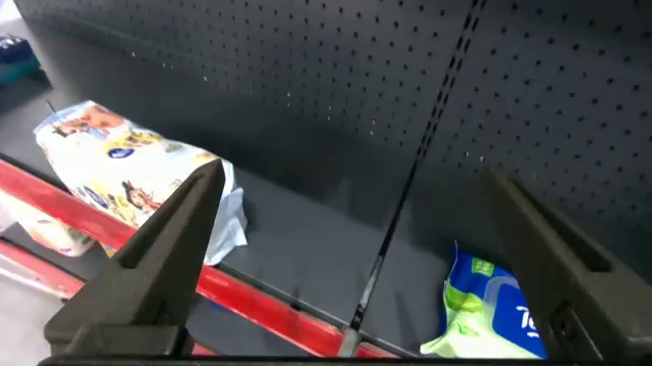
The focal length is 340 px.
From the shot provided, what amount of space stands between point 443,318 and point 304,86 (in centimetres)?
38.0

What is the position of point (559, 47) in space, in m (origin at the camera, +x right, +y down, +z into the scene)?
(0.253, -0.147, 0.362)

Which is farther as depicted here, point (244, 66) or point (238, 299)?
point (244, 66)

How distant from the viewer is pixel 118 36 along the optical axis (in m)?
0.657

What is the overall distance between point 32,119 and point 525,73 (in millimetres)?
695

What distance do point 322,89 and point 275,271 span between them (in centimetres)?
28.9

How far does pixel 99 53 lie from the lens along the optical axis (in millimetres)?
664

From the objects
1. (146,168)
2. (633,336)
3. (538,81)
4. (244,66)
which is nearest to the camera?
(633,336)

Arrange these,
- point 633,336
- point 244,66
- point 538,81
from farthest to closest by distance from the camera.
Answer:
point 244,66, point 538,81, point 633,336

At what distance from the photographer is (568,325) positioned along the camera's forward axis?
0.078 meters

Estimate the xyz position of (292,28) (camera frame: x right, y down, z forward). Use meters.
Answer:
(-0.048, -0.221, 0.477)

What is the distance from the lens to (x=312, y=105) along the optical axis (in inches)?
21.58

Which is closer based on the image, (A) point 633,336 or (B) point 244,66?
(A) point 633,336

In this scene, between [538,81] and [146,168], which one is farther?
[538,81]

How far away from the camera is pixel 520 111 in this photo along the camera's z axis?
422 mm

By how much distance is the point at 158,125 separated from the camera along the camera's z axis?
1.715ft

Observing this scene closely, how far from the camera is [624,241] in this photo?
43.8cm

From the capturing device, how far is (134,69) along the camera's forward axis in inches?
24.88

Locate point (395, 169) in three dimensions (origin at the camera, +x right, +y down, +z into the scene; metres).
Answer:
(0.103, -0.021, 0.499)

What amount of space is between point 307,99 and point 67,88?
1.374 ft

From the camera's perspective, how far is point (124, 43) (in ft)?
2.169

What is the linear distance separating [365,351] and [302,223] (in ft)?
0.533

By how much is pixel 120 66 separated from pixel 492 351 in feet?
2.415
